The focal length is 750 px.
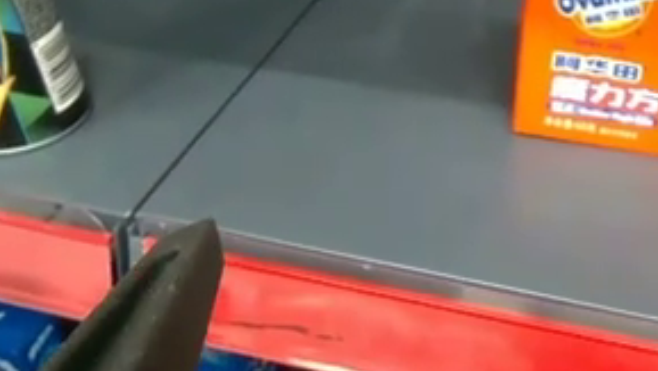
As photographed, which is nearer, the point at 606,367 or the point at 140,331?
the point at 140,331

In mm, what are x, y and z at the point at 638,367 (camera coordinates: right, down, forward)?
(110, 64, 249)

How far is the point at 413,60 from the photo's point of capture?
40.2 cm

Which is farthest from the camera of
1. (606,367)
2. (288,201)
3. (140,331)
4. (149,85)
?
(149,85)

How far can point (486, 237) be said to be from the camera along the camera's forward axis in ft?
0.96

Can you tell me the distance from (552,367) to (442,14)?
0.24m

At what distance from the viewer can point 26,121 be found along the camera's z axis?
1.159 ft

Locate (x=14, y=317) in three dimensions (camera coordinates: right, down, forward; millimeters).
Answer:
(-249, 109, 649)

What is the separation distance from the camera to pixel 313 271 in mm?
292

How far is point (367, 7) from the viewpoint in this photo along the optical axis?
450mm

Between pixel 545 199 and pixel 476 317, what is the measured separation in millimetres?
70

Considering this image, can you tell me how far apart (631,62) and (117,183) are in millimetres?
221

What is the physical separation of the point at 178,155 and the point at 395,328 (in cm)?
13.1

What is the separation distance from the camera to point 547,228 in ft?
0.96

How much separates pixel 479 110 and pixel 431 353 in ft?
0.45

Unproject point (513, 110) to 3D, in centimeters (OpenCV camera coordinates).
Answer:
(9.0, -3.7, 36.1)

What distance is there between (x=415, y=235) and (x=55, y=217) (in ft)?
0.48

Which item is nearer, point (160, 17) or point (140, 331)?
point (140, 331)

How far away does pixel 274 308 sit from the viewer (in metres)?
0.29

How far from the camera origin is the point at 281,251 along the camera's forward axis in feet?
0.97

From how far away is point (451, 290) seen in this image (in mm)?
275

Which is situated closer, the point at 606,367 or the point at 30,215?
the point at 606,367

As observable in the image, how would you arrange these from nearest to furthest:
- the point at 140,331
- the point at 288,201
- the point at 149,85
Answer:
the point at 140,331 → the point at 288,201 → the point at 149,85
